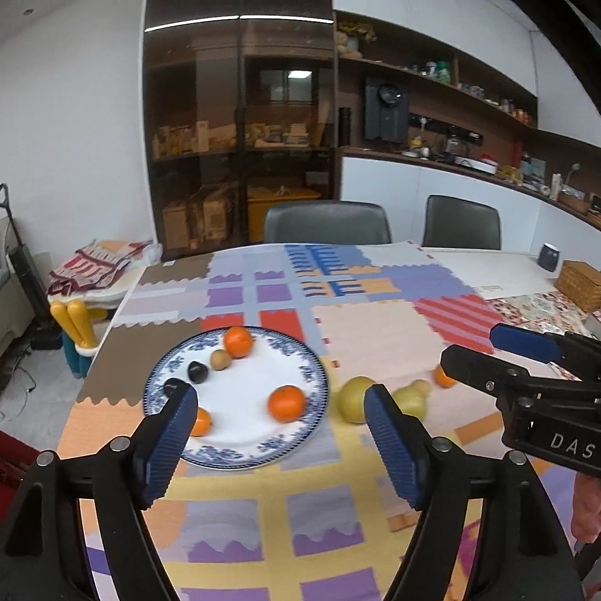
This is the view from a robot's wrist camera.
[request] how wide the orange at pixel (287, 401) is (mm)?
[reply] 39
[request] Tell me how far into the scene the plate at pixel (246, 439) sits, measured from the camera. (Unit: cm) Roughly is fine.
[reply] 27
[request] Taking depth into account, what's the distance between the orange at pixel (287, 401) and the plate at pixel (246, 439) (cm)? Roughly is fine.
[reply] 6
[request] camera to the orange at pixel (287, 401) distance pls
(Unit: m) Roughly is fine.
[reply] 0.27
